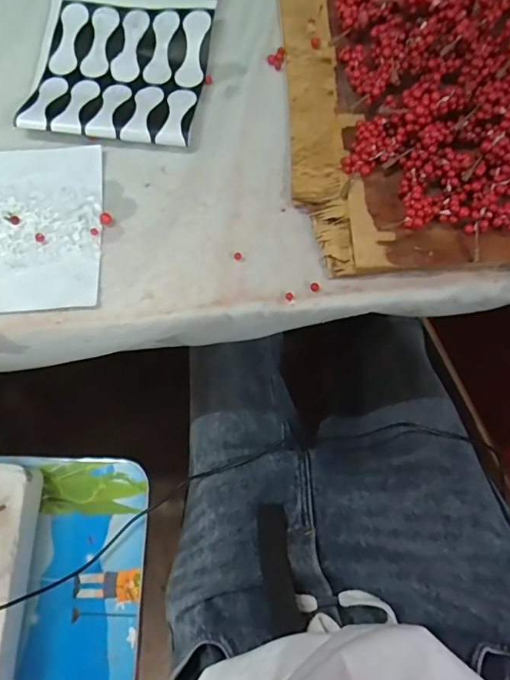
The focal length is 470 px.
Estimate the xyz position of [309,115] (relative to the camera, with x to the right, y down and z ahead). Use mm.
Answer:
(48, -196, 412)

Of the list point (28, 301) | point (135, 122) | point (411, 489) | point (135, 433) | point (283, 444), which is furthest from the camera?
point (135, 433)

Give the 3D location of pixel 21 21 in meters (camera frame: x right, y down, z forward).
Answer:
(-0.217, -0.295, 0.438)

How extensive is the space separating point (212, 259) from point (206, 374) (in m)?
0.25

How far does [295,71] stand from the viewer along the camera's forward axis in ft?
1.41

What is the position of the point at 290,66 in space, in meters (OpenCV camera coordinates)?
(0.032, -0.250, 0.431)

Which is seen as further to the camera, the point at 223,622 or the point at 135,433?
the point at 135,433

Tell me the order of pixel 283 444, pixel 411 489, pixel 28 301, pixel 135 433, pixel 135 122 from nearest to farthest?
pixel 28 301, pixel 135 122, pixel 411 489, pixel 283 444, pixel 135 433

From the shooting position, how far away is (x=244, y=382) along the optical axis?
58.5 cm

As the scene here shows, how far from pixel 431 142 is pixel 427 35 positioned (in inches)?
3.95

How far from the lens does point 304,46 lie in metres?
0.44

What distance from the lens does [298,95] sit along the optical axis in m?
0.42

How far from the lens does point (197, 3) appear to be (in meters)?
0.43

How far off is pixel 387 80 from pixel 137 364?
0.69 m

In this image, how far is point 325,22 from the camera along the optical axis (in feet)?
1.42

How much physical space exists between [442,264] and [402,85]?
0.17 metres

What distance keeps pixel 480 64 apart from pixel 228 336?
0.32m

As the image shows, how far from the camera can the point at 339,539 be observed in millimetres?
444

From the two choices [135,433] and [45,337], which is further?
[135,433]

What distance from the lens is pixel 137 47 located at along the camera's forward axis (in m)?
0.43

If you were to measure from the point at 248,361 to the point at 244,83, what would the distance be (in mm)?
322

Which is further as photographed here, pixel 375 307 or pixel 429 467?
pixel 429 467

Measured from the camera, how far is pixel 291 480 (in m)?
0.50
